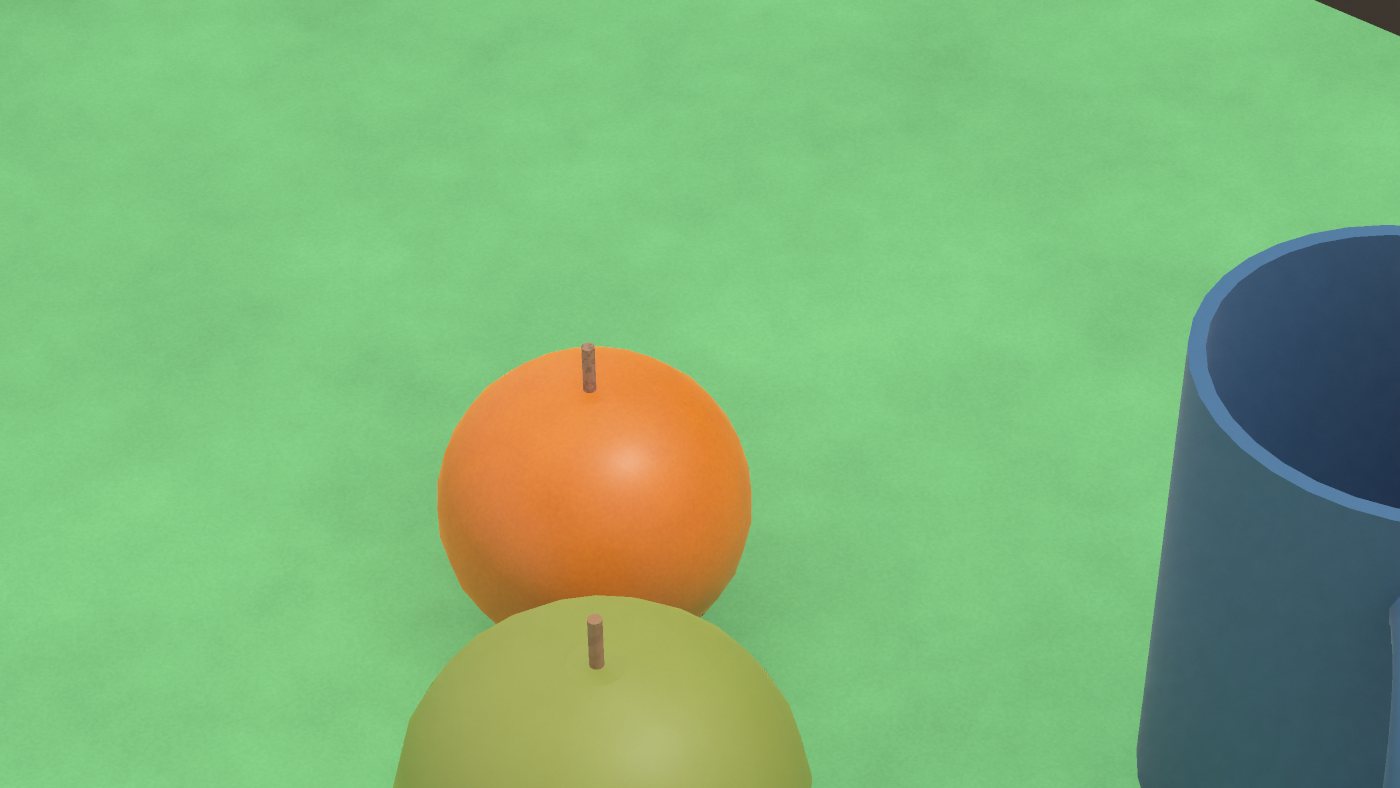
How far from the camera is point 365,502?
23.39 inches

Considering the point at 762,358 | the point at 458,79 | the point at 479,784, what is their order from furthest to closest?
1. the point at 458,79
2. the point at 762,358
3. the point at 479,784

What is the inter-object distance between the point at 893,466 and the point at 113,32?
0.857 feet

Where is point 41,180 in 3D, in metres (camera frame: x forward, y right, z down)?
(0.686, -0.159, -0.052)

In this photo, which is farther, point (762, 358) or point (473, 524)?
point (762, 358)

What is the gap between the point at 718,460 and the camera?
53.4cm

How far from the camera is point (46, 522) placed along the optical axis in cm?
59.0

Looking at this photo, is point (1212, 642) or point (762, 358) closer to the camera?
point (1212, 642)

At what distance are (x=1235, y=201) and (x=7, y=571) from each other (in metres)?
0.30

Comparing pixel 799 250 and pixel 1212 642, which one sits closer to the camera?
pixel 1212 642

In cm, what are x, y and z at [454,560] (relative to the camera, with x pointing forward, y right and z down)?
(54.1, -4.7, 3.2)

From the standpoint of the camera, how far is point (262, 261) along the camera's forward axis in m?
0.66

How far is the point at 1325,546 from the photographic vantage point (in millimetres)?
450

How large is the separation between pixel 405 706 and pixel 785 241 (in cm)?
16.9

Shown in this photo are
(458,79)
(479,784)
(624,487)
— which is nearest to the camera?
(479,784)

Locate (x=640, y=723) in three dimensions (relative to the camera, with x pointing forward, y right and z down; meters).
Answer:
(0.455, -0.010, 0.053)

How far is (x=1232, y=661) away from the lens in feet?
1.57

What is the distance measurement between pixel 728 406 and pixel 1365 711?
189 mm

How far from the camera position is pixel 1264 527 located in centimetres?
45.7

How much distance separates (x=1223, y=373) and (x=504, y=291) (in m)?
0.20

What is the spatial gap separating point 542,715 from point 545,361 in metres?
0.10

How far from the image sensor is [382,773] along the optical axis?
1.753ft

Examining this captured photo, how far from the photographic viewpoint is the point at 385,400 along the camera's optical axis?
24.41 inches
